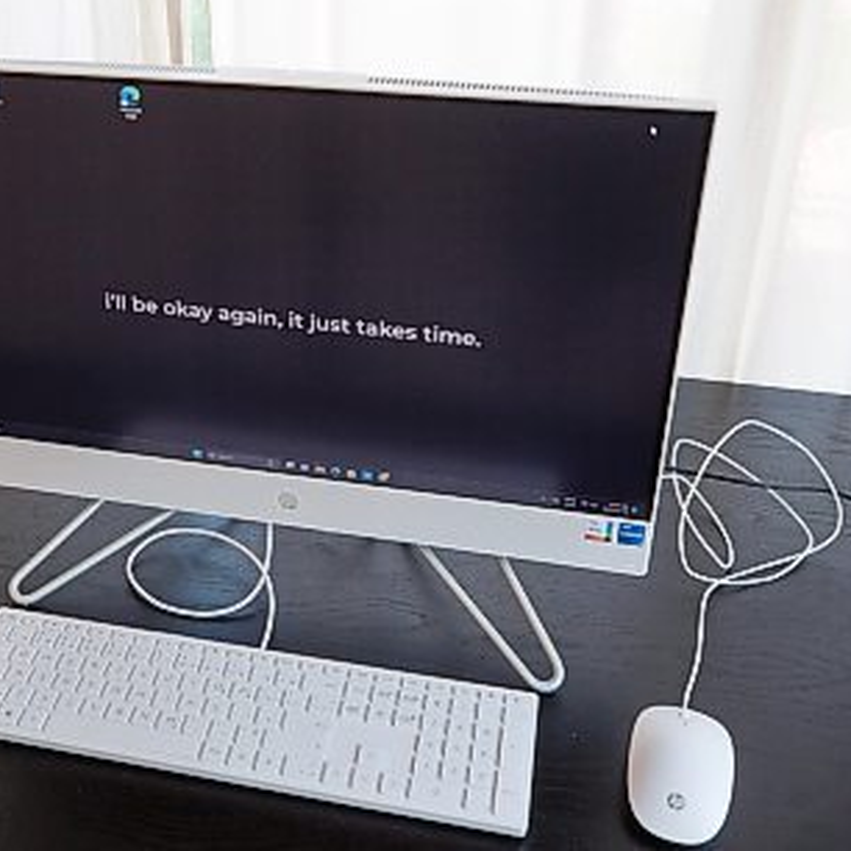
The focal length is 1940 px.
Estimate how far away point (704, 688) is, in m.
1.235
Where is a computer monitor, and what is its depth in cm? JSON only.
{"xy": [321, 296], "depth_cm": 120.8}
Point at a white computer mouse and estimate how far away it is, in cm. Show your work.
Position in the image: (679, 774)
Endpoints: (671, 707), (688, 844)
Apparent size = sqrt((688 - 671)^2 + (844 - 707)^2) = 138 px
True size: about 8.1 cm
Depth = focal length * true size / apparent size = 1940 * 8.1 / 138 = 113.9 cm
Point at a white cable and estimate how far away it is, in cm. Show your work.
Position in the image: (730, 549)
Endpoints: (688, 707), (763, 421)
Apparent size = sqrt((763 - 688)^2 + (707 - 421)^2) = 296 px
True size: about 21.7 cm
Depth = focal length * true size / apparent size = 1940 * 21.7 / 296 = 142.2 cm
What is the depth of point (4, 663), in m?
1.250
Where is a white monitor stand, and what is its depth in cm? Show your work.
Position in the image: (265, 585)
Endpoints: (37, 552), (549, 635)
Apparent size = sqrt((549 - 37)^2 + (635 - 552)^2) = 519 px
True size: about 37.1 cm
Depth = focal length * true size / apparent size = 1940 * 37.1 / 519 = 138.7 cm
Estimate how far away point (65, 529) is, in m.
1.376
